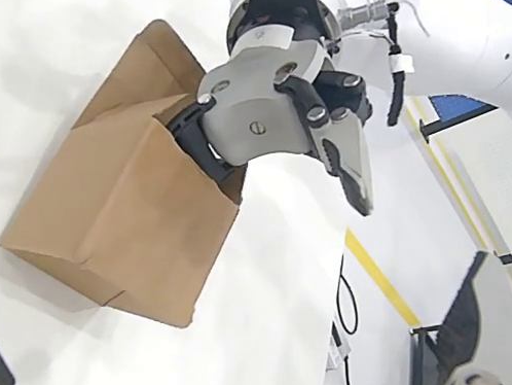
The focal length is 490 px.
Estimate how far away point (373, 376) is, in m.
1.92
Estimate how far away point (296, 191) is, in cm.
58.5
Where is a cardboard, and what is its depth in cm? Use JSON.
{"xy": [120, 218], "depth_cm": 24.4}
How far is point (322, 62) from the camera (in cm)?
25.8
